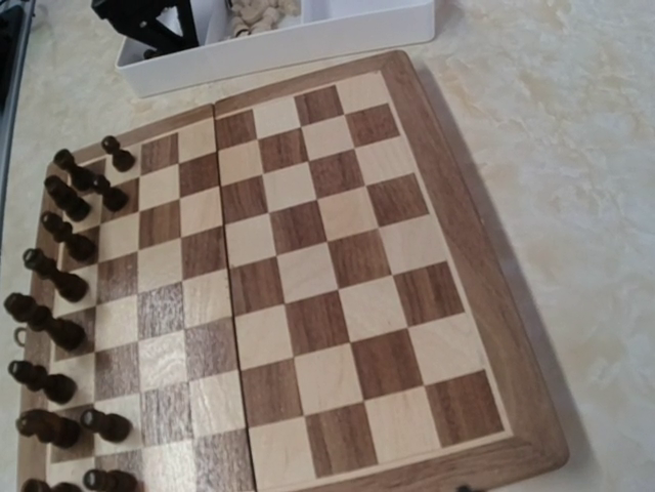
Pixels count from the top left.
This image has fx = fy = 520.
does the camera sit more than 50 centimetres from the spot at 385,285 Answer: nope
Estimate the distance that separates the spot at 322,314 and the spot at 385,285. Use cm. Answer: Estimated: 3.6 centimetres.
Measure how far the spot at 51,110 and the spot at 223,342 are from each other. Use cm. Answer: 33.5 centimetres or so.
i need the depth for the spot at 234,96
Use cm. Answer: About 36.9 centimetres.
